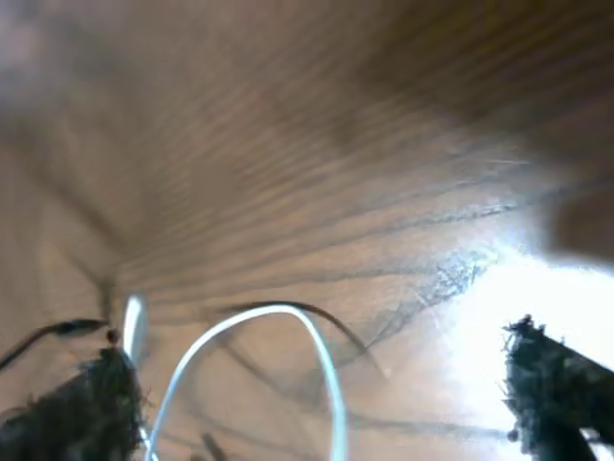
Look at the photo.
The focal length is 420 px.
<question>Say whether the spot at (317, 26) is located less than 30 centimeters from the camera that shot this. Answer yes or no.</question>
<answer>yes</answer>
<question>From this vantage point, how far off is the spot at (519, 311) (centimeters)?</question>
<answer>Roughly 12.5 centimeters.</answer>
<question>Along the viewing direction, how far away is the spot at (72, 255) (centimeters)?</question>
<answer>That's 27.8 centimeters.</answer>
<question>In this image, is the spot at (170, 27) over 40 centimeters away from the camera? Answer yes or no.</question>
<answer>no</answer>
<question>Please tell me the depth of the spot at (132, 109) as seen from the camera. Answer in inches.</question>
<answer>Depth: 7.8 inches.</answer>
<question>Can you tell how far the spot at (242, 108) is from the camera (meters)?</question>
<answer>Somewhere near 0.162 meters.</answer>
